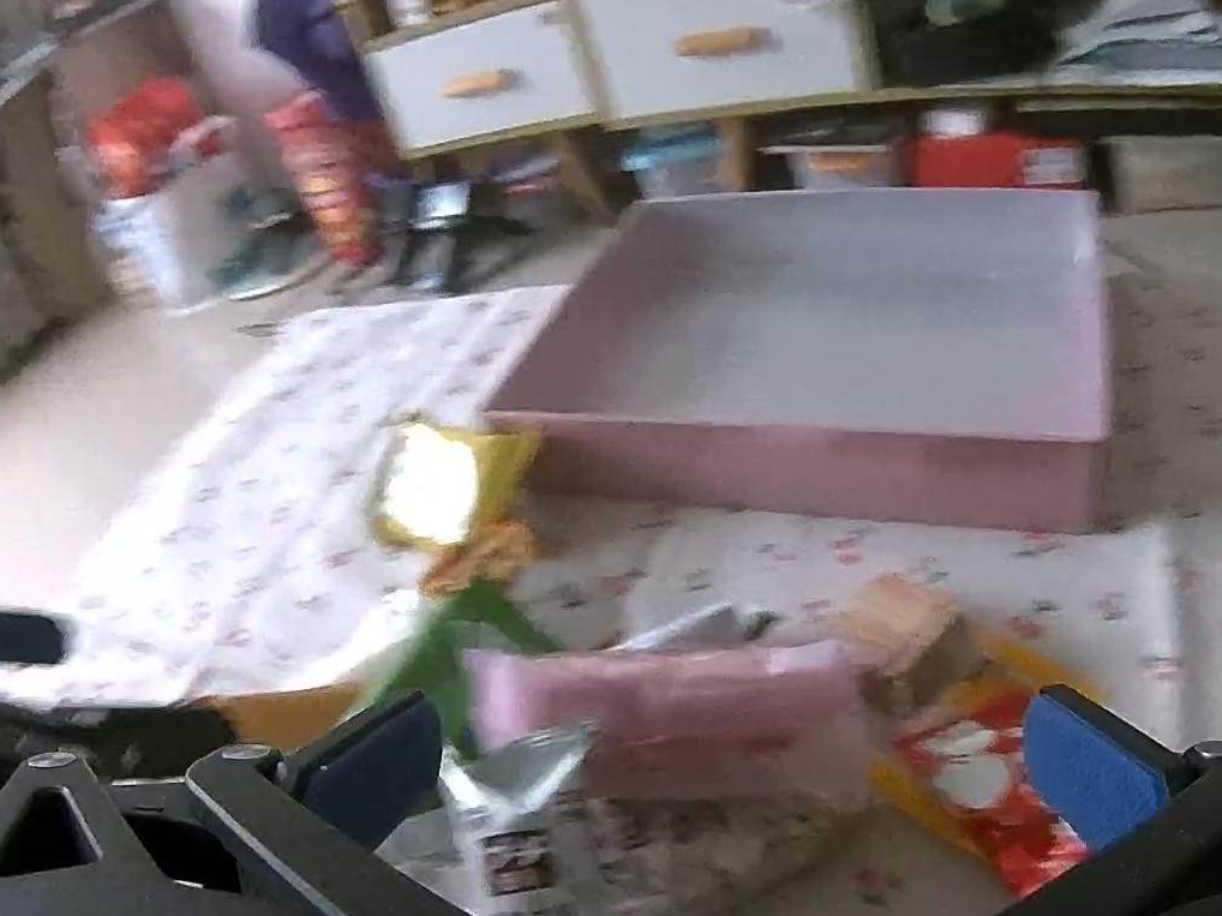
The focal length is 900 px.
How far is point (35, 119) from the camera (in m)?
1.682
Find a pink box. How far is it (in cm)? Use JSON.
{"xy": [862, 353], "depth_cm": 44.9}
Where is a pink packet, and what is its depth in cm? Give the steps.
Pixel: (708, 722)
Opposite edges: (665, 655), (668, 799)
Apparent size = √((668 - 665)² + (799 - 655)²) = 144 px
Real size ≈ 3.9 cm
Distance from the camera = focal length × real size / apparent size = 900 × 3.9 / 144 = 24.4 cm
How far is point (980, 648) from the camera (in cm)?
28.0
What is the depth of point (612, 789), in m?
0.222
